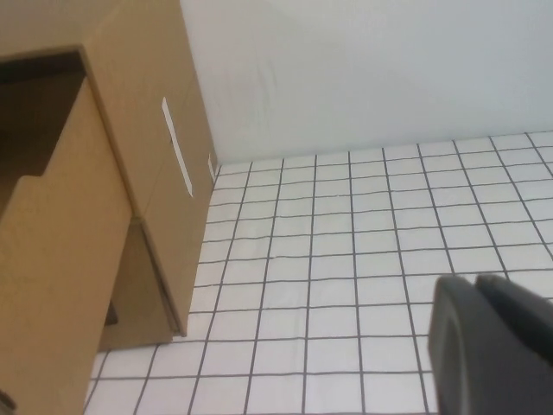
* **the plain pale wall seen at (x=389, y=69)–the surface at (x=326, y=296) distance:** 13.0 inches
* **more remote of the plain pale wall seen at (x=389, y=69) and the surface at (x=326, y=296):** the plain pale wall seen at (x=389, y=69)
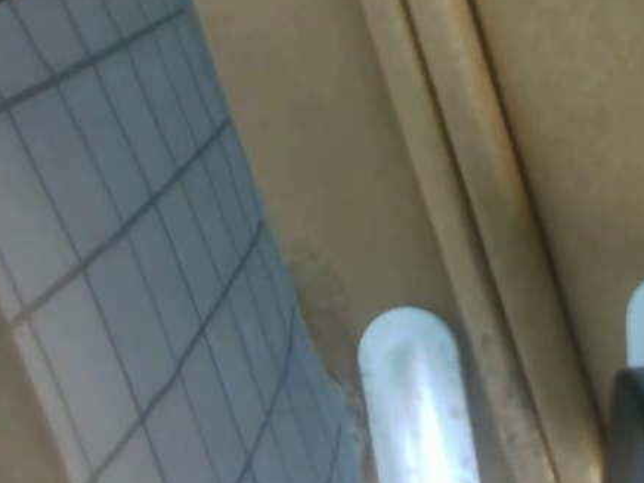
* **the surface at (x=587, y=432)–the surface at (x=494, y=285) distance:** 1.0 inches
